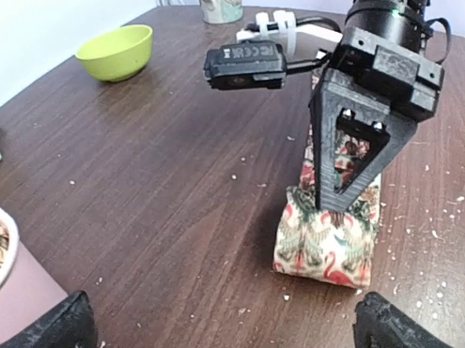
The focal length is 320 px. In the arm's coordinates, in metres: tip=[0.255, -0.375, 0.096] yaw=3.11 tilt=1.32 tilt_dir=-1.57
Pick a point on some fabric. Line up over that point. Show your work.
Fabric: pixel (323, 245)
Spot straight below the gripper: below the picture
Error right in the picture ≈ 0.047 m
Error up in the picture ≈ 0.055 m
Picture right, in the arm's axes = (cos(yaw), sin(yaw)) = (cos(3.11), sin(3.11)) = (-1.000, 0.032)
Picture up, in the arm's axes = (-sin(yaw), cos(yaw)) = (-0.032, -1.000)
Move = error right * picture right + error up * picture up = 0.047 * (-1.000, 0.032) + 0.055 * (-0.032, -1.000) = (-0.049, -0.053) m
Target = tip + move = (0.255, -0.375) + (-0.049, -0.053) = (0.206, -0.428) m
Distance to move = sqrt((-0.049)^2 + (-0.053)^2) = 0.072 m
Lined up already (within 0.02 m)? 0.072 >= 0.02, so no
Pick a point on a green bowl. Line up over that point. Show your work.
Green bowl: pixel (115, 56)
Spot straight below the gripper: below the picture
Error right in the picture ≈ -0.143 m
Error up in the picture ≈ 0.321 m
Picture right, in the arm's axes = (cos(yaw), sin(yaw)) = (cos(3.11), sin(3.11)) = (-1.000, 0.032)
Picture up, in the arm's axes = (-sin(yaw), cos(yaw)) = (-0.032, -1.000)
Move = error right * picture right + error up * picture up = -0.143 * (-1.000, 0.032) + 0.321 * (-0.032, -1.000) = (0.133, -0.326) m
Target = tip + move = (0.255, -0.375) + (0.133, -0.326) = (0.388, -0.701) m
Distance to move = sqrt(0.133^2 + (-0.326)^2) = 0.352 m
Lined up already (within 0.02 m)? 0.352 >= 0.02, so no
